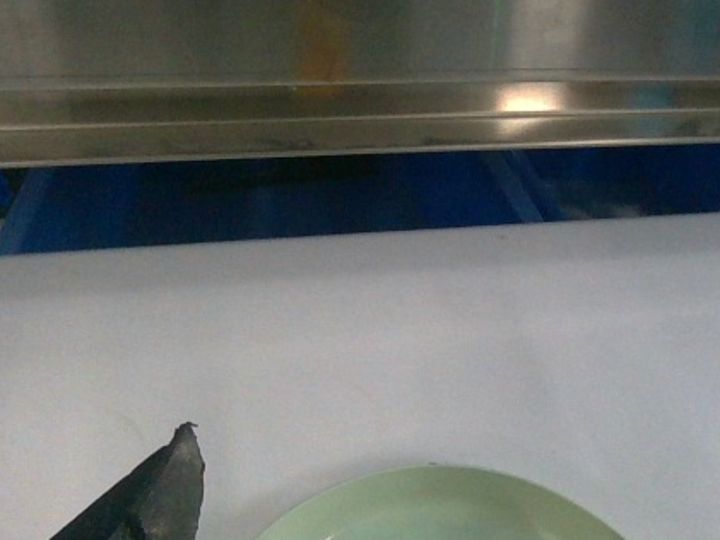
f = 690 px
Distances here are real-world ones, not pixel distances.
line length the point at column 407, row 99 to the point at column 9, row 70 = 15.0 cm
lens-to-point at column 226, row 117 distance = 29.4 cm
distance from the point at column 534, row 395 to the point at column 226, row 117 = 18.2 cm
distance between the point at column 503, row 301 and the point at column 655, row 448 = 10.4 cm
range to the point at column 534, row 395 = 31.2 cm
